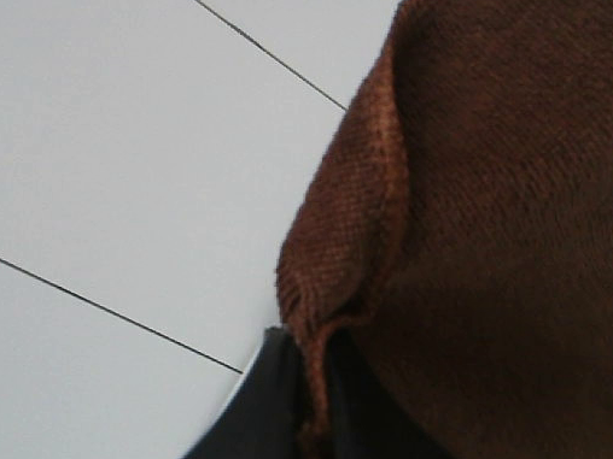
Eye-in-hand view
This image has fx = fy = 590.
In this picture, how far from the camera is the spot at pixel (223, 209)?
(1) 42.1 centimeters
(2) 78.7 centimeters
2
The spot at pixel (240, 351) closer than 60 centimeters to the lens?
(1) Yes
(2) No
2
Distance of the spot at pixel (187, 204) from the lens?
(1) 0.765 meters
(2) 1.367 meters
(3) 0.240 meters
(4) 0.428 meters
1
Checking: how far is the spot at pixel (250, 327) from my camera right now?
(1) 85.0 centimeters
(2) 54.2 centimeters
1
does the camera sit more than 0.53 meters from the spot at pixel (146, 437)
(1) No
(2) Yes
2
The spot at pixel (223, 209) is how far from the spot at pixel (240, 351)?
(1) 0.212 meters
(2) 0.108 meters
1
